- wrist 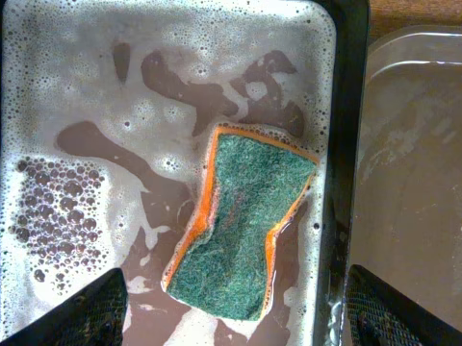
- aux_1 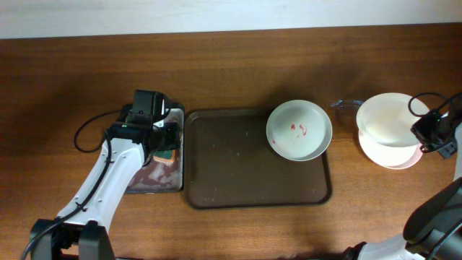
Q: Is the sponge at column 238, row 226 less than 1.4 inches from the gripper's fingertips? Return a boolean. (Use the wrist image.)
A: false
